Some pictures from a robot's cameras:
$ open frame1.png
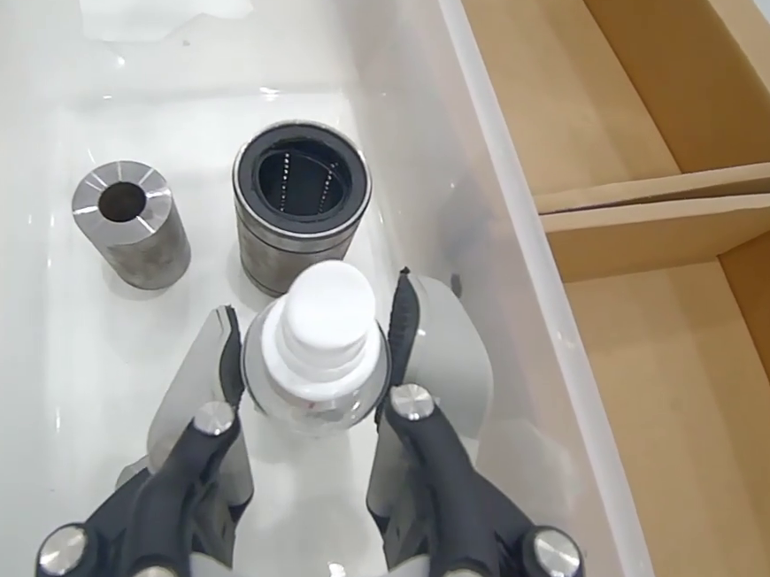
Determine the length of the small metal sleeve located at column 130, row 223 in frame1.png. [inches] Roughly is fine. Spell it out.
Two inches

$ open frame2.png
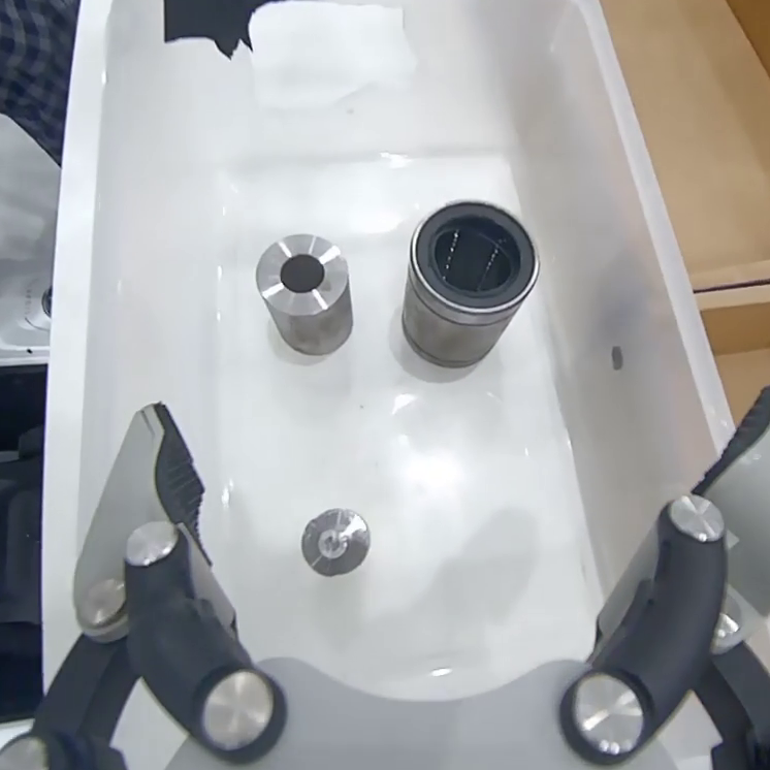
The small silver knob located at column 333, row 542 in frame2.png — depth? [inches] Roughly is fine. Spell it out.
Seven inches

